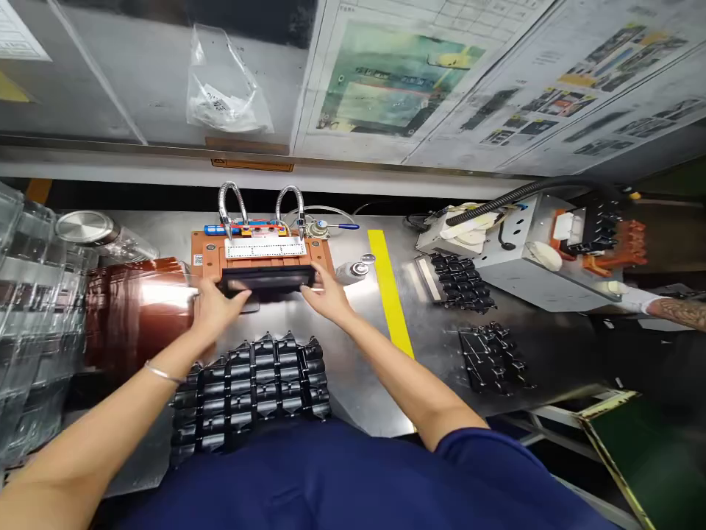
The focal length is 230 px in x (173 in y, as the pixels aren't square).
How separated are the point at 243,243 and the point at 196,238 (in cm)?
14.3

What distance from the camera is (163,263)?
1.475 ft

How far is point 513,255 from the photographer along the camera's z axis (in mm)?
648

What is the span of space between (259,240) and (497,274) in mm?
646

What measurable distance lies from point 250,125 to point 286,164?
13.7cm

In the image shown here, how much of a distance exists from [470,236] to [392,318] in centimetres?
34.9

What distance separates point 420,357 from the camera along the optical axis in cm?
62.3

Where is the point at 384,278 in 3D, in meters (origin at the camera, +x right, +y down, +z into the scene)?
(0.080, 0.047, 0.654)

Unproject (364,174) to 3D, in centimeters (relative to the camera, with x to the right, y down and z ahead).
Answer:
(2.3, -26.8, 52.4)

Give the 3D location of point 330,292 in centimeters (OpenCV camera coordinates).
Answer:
(-4.0, 6.2, 39.6)

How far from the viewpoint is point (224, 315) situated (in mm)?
321

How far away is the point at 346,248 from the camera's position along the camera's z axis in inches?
27.82

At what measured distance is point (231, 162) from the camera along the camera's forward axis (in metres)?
0.381

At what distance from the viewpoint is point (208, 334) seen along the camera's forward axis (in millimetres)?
297

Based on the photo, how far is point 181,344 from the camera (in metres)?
0.281

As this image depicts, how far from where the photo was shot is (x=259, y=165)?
40.0 centimetres
